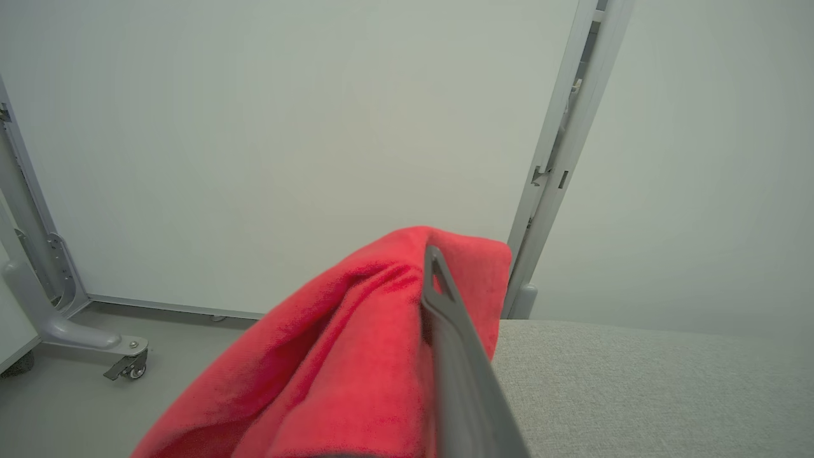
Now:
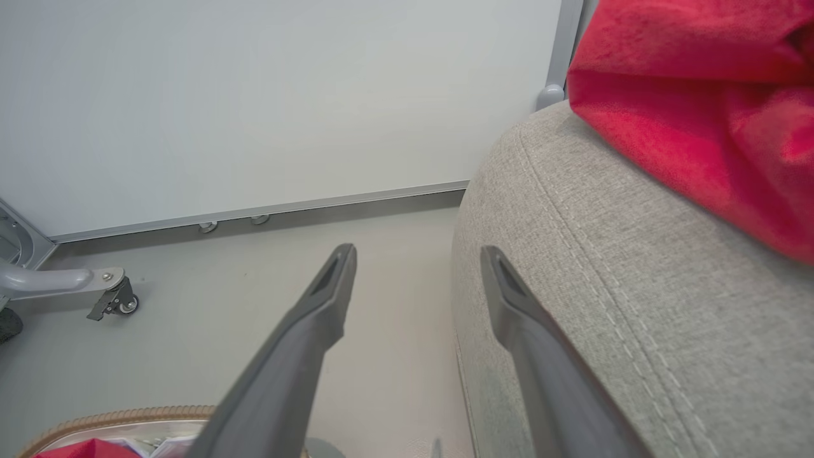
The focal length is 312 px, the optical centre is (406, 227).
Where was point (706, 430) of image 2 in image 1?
out of view
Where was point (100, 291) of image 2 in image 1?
[122, 355]
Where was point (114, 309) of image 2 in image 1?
[127, 373]
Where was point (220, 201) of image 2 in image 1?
[242, 304]
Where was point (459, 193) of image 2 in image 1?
hidden
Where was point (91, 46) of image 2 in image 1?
[208, 192]
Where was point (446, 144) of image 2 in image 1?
hidden
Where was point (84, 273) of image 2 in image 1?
[115, 337]
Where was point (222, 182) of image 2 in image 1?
[251, 291]
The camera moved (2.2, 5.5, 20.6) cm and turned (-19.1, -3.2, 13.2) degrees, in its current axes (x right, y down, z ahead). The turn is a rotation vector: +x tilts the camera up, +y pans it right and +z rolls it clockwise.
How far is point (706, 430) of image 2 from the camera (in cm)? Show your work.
Same point in image 1: out of view, so can't triangulate
Depth by eye ≈ 8.4 cm
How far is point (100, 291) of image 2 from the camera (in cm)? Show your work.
Same point in image 1: (122, 355)
Lens distortion: too large to triangulate
Depth by eye ≈ 48.6 cm
